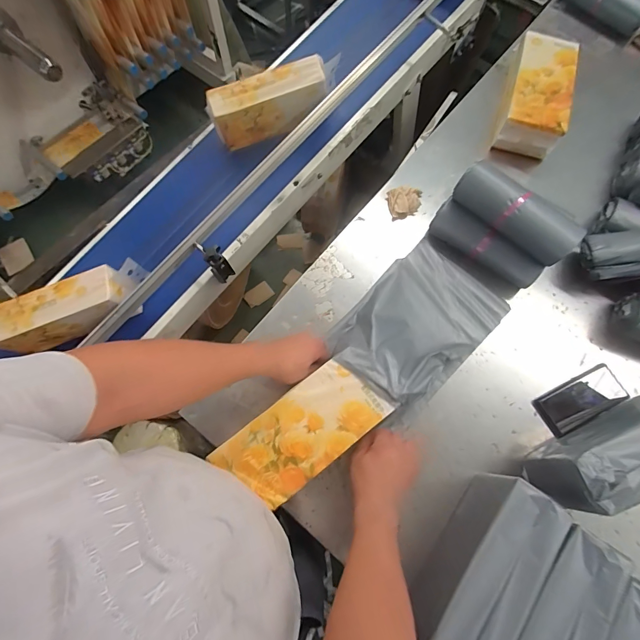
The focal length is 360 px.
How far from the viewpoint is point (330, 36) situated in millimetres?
1171

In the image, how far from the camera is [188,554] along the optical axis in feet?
0.87

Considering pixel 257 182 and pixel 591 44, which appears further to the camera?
pixel 591 44

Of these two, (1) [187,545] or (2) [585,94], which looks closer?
(1) [187,545]

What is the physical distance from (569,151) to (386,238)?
1.957 feet

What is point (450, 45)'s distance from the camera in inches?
47.92

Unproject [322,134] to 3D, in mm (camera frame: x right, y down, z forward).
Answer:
(8, -518, 1005)

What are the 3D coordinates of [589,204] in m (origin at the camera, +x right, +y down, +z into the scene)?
(0.663, -0.283, 0.883)

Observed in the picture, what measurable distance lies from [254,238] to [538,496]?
83.0 cm

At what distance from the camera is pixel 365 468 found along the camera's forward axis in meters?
0.55

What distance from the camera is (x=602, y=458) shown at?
1.741 feet

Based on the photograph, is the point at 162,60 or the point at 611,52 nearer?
the point at 611,52

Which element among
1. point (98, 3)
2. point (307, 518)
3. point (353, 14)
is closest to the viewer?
point (307, 518)

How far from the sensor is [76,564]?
20.0cm

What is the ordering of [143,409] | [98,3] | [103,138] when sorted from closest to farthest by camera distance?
[143,409]
[98,3]
[103,138]

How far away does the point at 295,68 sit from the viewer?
95.8 centimetres

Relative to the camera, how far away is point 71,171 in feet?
5.33

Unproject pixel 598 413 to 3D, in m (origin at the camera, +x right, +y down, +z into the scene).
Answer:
(0.528, 0.176, 0.682)

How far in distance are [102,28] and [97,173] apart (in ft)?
1.86

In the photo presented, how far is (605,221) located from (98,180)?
1953mm

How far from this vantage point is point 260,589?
314 millimetres

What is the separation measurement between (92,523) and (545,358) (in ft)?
2.57

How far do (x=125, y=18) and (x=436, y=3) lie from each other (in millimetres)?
1209
